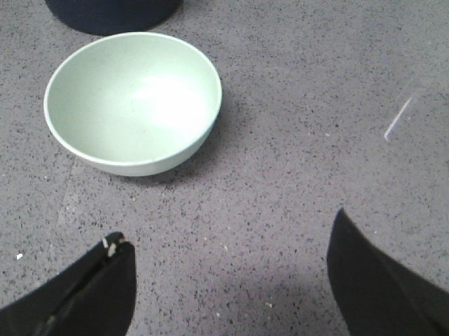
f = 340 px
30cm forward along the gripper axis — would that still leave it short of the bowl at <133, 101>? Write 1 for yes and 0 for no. 0
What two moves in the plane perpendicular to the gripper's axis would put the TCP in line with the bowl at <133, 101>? Jog 8.8cm left and 0.8cm up.
